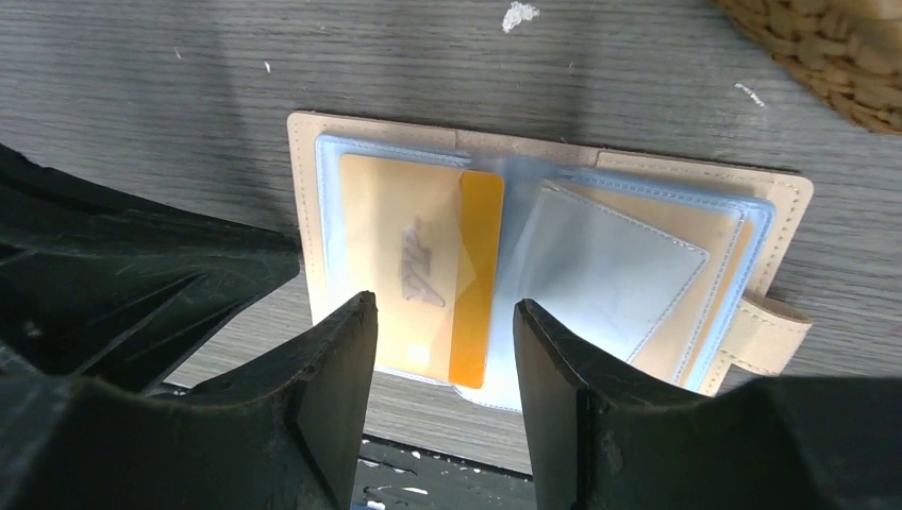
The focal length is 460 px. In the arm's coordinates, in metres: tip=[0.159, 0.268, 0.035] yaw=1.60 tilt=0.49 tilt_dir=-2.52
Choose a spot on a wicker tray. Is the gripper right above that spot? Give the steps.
Wicker tray: pixel (831, 39)
Where the gripper would land: (455, 288)
Offset right in the picture ≈ 0.075 m
Offset up in the picture ≈ 0.081 m
Picture right, in the arm's axes = (cos(yaw), sin(yaw)) = (cos(1.60), sin(1.60)) = (-0.029, 1.000)
Picture up, in the arm's axes = (-sin(yaw), cos(yaw)) = (-1.000, -0.029)
Move = offset right × picture right + offset up × picture up = 0.075 × (-0.029, 1.000) + 0.081 × (-1.000, -0.029) = (-0.083, 0.073) m
Goal = tip + move = (0.159, 0.268) + (-0.083, 0.073) = (0.076, 0.341) m
Length of the move = √((-0.083)² + 0.073²) = 0.111 m
Lined up (within 0.02 m)? 0.111 ≥ 0.02, so no
